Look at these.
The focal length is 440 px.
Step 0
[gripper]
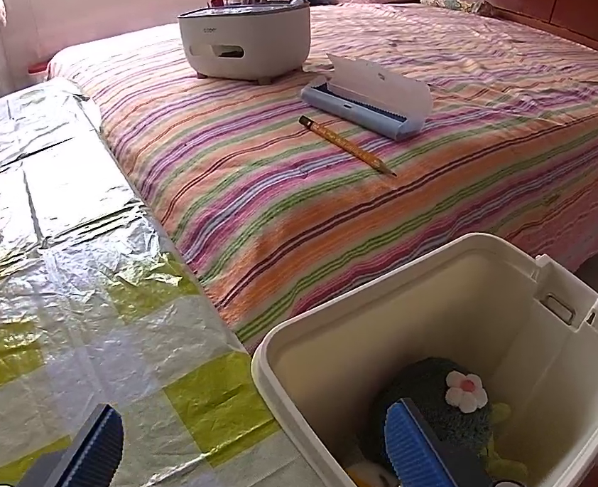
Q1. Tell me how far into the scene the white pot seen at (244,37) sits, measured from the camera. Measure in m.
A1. 0.589 m

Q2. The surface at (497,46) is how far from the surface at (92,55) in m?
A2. 1.144 m

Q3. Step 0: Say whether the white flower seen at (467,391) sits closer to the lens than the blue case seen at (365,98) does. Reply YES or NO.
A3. YES

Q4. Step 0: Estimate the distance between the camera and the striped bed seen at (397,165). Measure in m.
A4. 0.411 m

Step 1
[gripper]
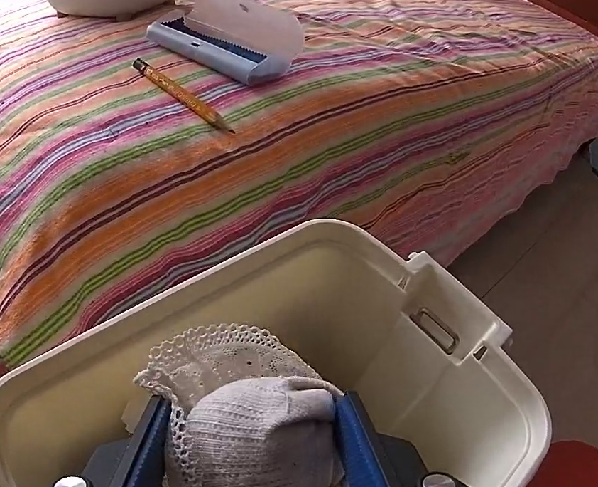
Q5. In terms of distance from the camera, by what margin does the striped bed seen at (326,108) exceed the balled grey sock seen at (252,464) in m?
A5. 0.256 m

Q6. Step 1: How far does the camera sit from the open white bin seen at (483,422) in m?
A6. 0.200 m

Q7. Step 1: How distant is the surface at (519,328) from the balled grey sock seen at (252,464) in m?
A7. 0.892 m

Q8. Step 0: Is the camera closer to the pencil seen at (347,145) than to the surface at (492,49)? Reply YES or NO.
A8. YES

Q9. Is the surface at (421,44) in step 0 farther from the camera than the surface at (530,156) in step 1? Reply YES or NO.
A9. YES

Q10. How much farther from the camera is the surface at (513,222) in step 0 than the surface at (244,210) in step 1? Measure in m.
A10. 0.226 m

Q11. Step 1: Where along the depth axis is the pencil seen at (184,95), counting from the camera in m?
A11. 0.316 m

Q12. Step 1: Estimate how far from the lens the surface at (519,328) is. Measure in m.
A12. 0.834 m

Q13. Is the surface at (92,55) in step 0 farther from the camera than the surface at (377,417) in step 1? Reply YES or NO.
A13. YES

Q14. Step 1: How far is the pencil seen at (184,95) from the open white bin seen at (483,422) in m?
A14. 0.298 m

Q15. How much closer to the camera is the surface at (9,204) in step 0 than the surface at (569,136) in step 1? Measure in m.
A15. 0.585 m

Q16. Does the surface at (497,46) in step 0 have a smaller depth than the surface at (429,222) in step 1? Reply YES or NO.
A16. NO

